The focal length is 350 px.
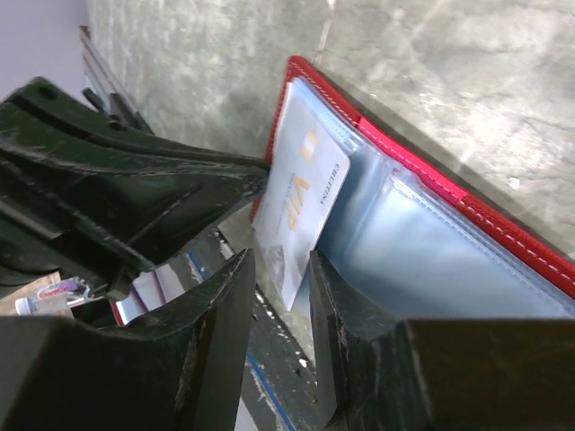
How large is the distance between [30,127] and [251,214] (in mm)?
117

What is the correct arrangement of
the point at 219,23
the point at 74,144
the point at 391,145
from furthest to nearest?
the point at 219,23 → the point at 74,144 → the point at 391,145

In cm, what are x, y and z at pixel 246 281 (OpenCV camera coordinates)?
(-1.6, 2.3, 11.7)

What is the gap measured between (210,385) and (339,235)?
8.2 centimetres

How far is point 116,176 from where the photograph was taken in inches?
6.58

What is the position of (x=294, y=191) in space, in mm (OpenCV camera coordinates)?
(0, -10, 157)

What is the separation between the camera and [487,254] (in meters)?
0.097

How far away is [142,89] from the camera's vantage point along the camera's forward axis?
362 mm

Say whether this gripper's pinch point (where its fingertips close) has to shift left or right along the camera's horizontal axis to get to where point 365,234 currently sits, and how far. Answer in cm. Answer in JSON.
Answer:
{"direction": "right", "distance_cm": 3.1}

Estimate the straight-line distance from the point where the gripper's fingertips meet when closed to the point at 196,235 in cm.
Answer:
6.4

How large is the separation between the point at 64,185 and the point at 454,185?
16.2 centimetres

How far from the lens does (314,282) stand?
10.8cm

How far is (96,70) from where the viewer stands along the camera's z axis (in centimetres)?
52.1

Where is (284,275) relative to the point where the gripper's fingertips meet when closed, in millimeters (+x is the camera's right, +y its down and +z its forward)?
(1, 12, 27)

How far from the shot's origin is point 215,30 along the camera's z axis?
0.214m

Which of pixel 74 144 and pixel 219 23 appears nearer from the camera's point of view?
pixel 74 144

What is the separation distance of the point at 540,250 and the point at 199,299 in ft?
0.294

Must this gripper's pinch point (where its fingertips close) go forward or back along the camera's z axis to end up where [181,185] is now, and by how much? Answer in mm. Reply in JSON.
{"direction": "forward", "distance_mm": 27}

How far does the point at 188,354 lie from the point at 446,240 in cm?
8.1

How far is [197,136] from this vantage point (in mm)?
271

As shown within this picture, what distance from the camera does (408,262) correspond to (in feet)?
0.387

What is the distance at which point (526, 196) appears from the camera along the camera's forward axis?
95 millimetres

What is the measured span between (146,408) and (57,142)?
14.2cm

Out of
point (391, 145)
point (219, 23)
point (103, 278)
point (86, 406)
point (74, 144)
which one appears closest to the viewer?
point (86, 406)

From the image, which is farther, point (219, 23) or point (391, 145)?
point (219, 23)

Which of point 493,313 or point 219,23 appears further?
point 219,23

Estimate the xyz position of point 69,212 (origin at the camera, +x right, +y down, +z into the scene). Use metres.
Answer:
(-0.103, -0.001, 0.161)
